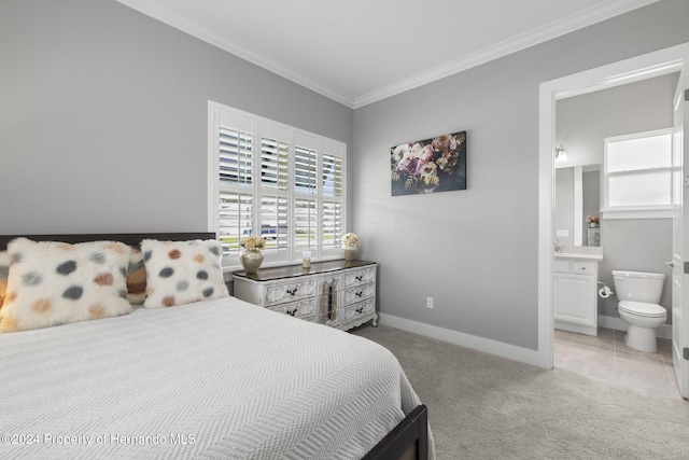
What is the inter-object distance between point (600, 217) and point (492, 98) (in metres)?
2.07

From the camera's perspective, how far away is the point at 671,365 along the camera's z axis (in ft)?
8.28

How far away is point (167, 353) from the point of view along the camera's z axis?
45.0 inches

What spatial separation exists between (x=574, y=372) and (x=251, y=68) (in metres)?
3.83

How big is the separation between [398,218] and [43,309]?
2.93 meters

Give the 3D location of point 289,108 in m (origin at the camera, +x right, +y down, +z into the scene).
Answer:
(-0.58, -1.27, 3.16)

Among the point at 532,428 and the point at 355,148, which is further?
the point at 355,148

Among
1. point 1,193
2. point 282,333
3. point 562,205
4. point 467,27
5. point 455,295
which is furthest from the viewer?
point 562,205

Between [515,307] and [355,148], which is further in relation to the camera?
[355,148]

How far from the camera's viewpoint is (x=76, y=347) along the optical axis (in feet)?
3.91

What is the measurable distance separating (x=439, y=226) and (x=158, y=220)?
2540mm

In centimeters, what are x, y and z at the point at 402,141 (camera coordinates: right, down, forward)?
(65, -100, 343)

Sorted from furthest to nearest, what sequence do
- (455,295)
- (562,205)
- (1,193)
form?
(562,205) → (455,295) → (1,193)

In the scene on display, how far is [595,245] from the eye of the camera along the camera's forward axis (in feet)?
11.7

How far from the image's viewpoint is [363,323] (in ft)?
11.4

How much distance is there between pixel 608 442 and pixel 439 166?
2370 mm

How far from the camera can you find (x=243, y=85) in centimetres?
279

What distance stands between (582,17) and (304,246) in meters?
3.05

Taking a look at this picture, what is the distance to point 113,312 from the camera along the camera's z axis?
1.58m

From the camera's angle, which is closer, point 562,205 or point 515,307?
point 515,307

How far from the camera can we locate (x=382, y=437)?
42.4 inches

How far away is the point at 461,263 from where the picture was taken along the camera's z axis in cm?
300

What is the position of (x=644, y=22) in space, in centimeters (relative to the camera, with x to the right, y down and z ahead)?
(210, -145, 212)
